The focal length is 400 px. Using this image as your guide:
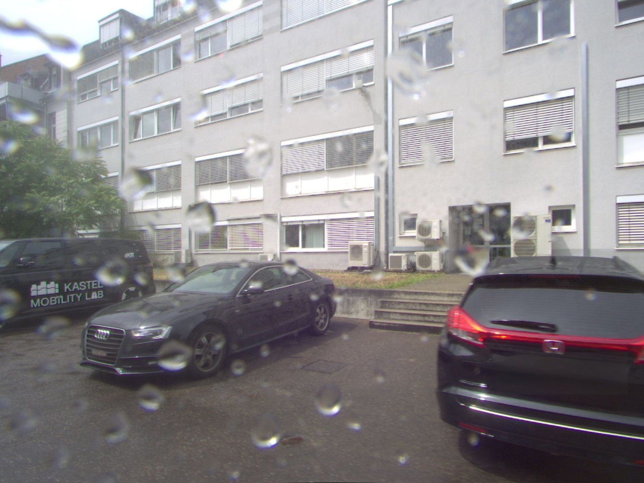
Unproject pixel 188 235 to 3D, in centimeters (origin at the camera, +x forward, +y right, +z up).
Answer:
(1980, -665, 27)

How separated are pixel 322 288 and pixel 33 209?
15572mm

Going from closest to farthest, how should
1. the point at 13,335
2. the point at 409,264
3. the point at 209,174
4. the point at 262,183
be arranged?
1. the point at 13,335
2. the point at 409,264
3. the point at 262,183
4. the point at 209,174

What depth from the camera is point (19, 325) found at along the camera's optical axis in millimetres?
8707

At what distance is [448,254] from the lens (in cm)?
1312

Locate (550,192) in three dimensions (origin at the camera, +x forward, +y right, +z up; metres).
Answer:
(11.60, 6.77, 1.40)

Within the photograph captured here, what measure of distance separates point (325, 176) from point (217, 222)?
606 cm

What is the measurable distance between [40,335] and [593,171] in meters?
14.0

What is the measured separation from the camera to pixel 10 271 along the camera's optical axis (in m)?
8.09

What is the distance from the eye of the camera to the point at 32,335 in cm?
753

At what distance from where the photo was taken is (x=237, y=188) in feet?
60.1

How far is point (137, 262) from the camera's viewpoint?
10.5 metres

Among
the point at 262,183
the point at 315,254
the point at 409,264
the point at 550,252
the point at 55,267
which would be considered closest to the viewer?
the point at 55,267

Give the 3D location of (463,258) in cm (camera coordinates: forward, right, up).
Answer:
(1441, 521, -59)

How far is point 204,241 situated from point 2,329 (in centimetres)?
1295

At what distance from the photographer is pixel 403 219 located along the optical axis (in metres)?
14.1

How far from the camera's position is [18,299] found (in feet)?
26.7

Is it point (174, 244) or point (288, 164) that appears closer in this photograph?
point (288, 164)

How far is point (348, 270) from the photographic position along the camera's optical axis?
14195mm

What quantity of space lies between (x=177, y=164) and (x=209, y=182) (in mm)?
1824

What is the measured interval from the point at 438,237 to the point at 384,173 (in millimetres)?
3094

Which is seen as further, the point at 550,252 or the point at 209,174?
the point at 209,174

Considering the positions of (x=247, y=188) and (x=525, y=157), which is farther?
(x=247, y=188)
